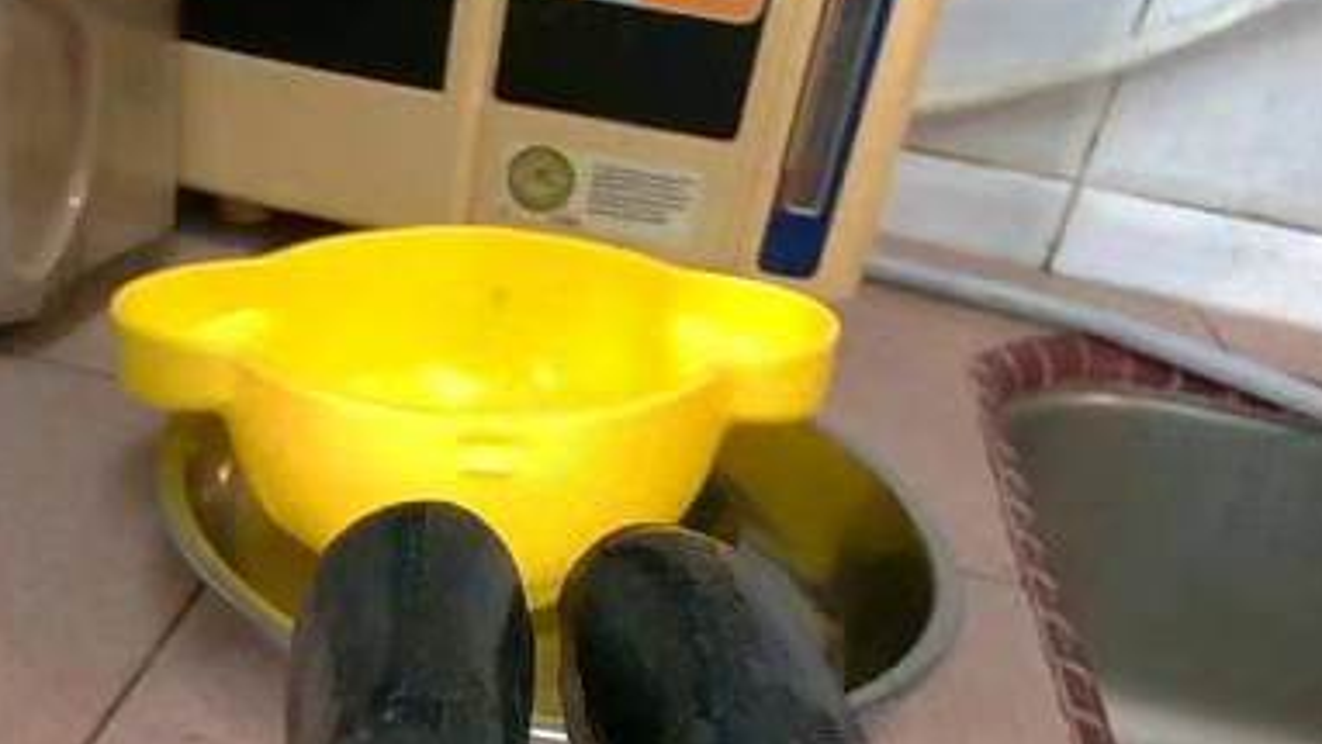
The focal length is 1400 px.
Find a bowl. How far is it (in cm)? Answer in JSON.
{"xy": [479, 365], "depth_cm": 32.1}
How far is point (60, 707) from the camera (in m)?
0.248
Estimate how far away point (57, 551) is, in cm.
28.8
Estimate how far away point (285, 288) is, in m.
0.297
